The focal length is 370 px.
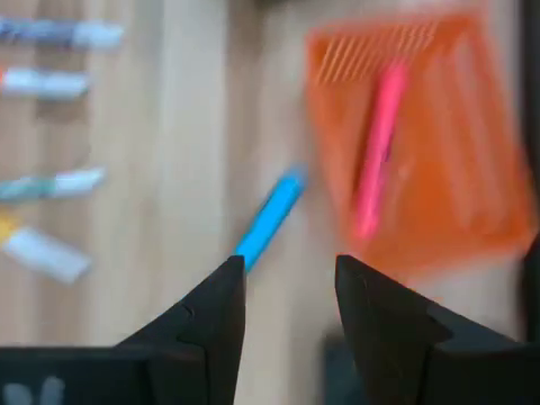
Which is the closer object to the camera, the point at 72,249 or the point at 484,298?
the point at 72,249

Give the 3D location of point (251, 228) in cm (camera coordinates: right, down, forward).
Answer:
(-1.3, 1.8, 24.7)

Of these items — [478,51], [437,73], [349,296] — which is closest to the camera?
[349,296]

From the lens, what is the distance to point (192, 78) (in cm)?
25.5

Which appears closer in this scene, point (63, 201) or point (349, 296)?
point (349, 296)

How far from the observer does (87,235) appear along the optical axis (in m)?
0.244

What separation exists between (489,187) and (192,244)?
0.201 metres

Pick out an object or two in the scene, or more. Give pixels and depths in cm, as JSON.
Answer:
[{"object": "orange basket", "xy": [423, 146], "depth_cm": 27.2}]

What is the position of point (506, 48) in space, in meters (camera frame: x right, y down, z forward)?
(0.182, -0.118, 0.286)

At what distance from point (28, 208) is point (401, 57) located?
0.272 metres

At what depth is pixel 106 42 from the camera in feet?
0.806

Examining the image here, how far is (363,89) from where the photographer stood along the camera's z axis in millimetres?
266

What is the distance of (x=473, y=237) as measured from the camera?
24.5 centimetres

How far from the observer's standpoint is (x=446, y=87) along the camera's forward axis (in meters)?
0.254

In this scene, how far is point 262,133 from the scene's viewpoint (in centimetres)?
26.1

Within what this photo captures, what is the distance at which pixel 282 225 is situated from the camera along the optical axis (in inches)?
10.26

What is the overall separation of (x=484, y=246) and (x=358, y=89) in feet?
0.440

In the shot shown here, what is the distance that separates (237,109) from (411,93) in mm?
127
